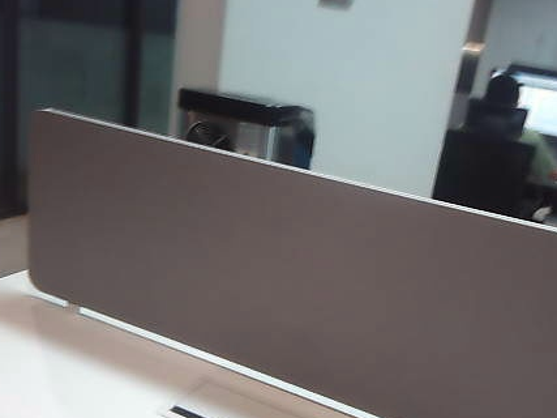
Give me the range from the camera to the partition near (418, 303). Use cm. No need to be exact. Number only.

77

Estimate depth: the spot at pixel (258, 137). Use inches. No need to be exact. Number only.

54

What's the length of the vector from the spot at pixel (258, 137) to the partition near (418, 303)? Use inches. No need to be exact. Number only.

28

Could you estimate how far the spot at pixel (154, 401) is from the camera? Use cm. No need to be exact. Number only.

85

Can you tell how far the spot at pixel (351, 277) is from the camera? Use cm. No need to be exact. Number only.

81

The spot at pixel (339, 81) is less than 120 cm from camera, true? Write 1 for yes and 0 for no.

0

